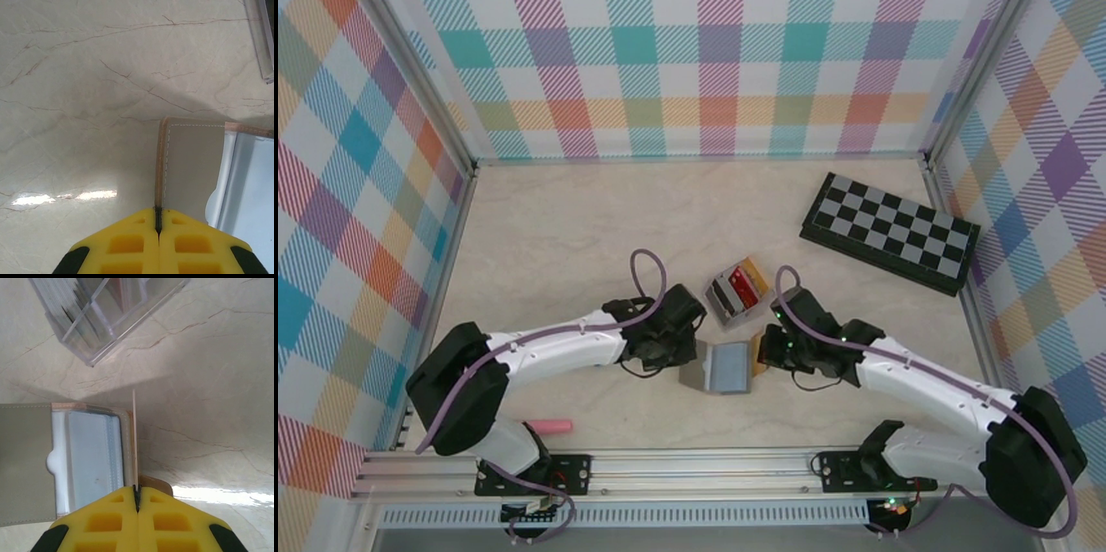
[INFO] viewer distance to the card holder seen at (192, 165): 0.13 m
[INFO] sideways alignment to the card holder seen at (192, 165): 0.02 m to the right
